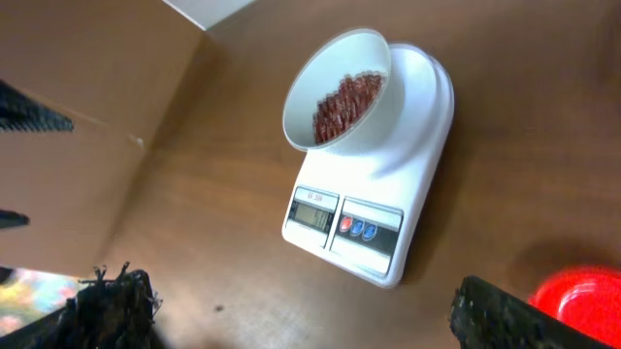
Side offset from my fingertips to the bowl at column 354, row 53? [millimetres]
44 millimetres to the right or so.
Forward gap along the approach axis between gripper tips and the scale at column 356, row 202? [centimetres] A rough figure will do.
19 centimetres.
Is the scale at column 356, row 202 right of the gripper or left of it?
Hmm, right.
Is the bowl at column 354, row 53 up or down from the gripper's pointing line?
In gripper coordinates, pointing straight at the bowl at column 354, row 53 requires the gripper to move up.
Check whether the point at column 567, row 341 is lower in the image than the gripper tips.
Yes.
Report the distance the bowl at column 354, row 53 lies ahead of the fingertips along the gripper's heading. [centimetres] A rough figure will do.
About 26 centimetres along the axis.
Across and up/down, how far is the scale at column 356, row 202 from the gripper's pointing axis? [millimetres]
Shift 45 millimetres to the right and 76 millimetres down.
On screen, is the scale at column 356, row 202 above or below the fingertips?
The scale at column 356, row 202 appears above the fingertips in the photo.
